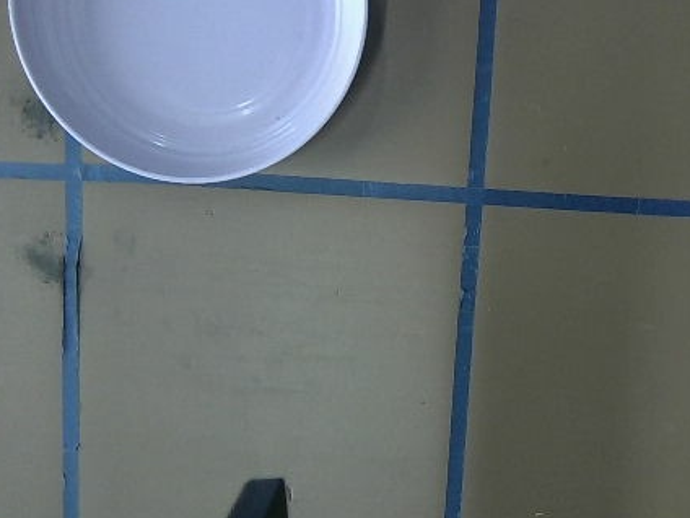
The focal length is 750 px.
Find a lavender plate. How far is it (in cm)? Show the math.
Pixel: (189, 0)
Opposite edges: (8, 6), (366, 6)
Apparent size = 366 - 8 = 358 px
Actual size: about 19.9 cm
Depth = focal length * actual size / apparent size = 750 * 19.9 / 358 = 41.7 cm
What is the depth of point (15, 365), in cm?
46.5
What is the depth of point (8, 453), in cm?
47.2
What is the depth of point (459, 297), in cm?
45.8
